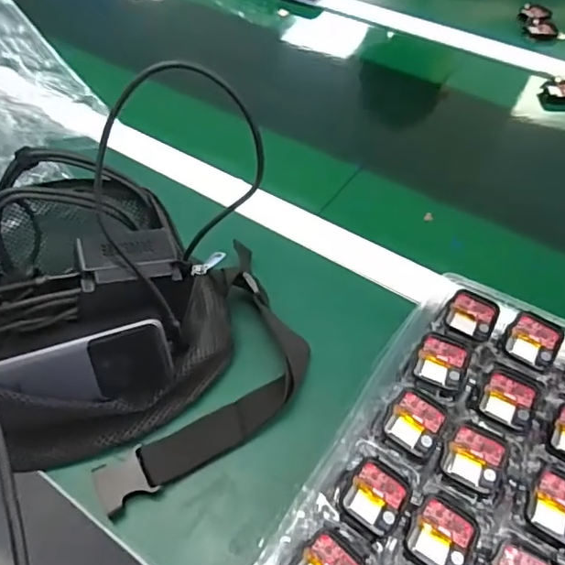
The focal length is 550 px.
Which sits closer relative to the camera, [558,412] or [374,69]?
[558,412]

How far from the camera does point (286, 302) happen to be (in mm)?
527

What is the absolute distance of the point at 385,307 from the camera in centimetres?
49.6

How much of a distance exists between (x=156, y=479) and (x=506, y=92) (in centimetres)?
113.9

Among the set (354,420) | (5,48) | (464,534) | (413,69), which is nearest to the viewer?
(464,534)

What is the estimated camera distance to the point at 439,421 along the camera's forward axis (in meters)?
0.39

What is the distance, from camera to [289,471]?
406 mm

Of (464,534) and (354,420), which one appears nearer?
(464,534)

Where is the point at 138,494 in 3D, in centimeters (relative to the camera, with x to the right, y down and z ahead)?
(-10.4, 15.3, 39.5)

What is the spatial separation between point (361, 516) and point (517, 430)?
0.13m

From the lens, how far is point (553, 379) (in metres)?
0.41

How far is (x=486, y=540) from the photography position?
0.34 metres

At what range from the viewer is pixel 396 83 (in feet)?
4.20

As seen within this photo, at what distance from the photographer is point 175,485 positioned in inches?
15.78

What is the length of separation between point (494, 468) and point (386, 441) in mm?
70

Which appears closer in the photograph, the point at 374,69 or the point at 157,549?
the point at 157,549

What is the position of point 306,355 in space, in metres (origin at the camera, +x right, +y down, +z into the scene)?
(0.019, 0.060, 0.454)

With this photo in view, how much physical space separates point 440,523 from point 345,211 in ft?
1.08

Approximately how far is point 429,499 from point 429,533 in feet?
0.07

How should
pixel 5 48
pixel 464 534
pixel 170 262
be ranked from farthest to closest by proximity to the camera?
pixel 5 48 → pixel 170 262 → pixel 464 534

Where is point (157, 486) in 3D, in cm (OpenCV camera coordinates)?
(-9.0, 14.7, 39.4)

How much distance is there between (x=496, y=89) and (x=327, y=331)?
942 mm

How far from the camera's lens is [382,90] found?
1296 millimetres
